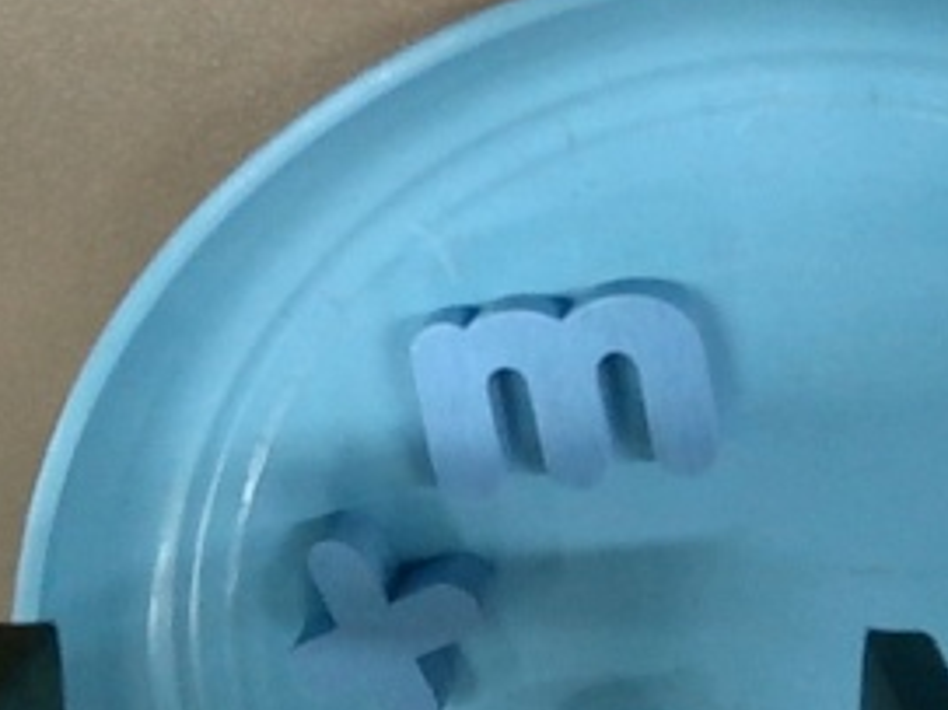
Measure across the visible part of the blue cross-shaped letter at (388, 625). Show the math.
Physical span: about 1.9 cm
Edges: (319, 600), (457, 650)
Apparent span = sqrt((457 - 319)^2 + (650 - 600)^2) = 147 px
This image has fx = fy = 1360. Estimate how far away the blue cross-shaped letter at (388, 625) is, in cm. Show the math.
Depth = focal length * physical span / apparent span = 1360 * 1.9 / 147 = 17.6 cm
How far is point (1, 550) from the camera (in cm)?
19.5
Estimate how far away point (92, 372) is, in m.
0.16
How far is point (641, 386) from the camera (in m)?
0.17
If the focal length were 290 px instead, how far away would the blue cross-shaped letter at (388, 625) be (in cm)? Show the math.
Depth = focal length * physical span / apparent span = 290 * 1.9 / 147 = 3.7 cm
